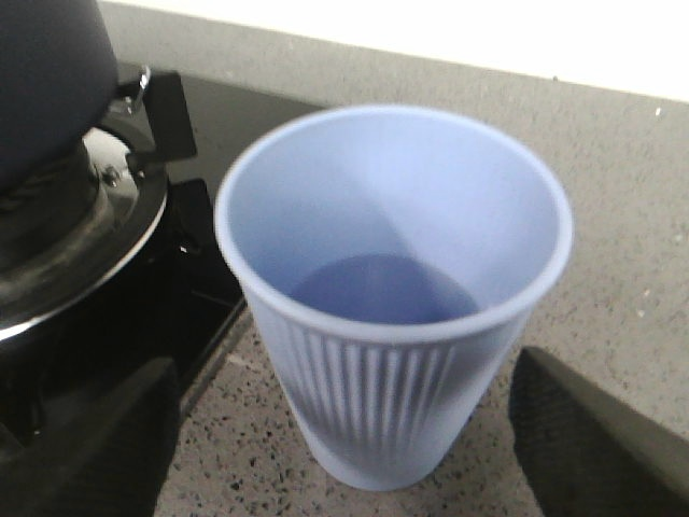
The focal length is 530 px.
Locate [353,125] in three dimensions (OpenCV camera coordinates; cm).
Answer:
(0.1, -3.6, 15.4)

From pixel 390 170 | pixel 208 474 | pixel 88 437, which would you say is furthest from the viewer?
pixel 208 474

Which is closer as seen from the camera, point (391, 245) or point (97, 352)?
point (391, 245)

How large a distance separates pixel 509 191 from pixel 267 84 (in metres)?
0.280

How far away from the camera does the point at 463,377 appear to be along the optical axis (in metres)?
0.117

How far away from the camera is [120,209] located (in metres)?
0.266

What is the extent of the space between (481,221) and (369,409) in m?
0.062

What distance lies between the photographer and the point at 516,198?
0.138 meters

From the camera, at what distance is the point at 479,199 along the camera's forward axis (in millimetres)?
149

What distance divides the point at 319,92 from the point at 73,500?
33.4cm

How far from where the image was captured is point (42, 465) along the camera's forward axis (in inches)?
2.76

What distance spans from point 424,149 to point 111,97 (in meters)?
0.151

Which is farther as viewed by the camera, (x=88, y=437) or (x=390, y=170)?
(x=390, y=170)

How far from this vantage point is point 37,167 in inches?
7.89

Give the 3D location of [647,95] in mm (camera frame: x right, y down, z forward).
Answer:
(209, -106, 371)

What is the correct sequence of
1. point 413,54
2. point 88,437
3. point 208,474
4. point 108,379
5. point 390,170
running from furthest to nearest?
point 413,54
point 108,379
point 208,474
point 390,170
point 88,437

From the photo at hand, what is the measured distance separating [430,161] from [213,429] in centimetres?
12.5

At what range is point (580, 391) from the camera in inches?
3.43

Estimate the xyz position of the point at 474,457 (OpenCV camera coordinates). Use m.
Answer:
(0.045, 0.074, 0.188)

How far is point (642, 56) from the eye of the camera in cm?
35.6

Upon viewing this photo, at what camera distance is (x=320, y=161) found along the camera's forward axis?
0.508 feet

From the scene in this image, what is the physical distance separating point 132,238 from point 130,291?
28mm

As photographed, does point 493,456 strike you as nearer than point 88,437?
No
